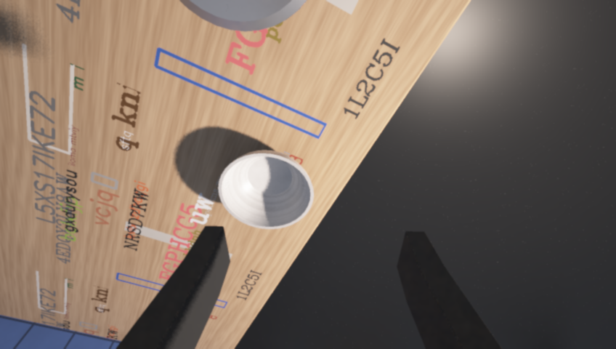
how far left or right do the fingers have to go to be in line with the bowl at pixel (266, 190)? It comes to 2.0 in to the left.
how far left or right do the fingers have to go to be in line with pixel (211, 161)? It comes to 4.0 in to the left.
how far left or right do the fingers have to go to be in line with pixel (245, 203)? It comes to 2.8 in to the left.
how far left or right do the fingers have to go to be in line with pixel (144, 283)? It comes to 9.0 in to the left.
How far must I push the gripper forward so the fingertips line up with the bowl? 6.1 in more.
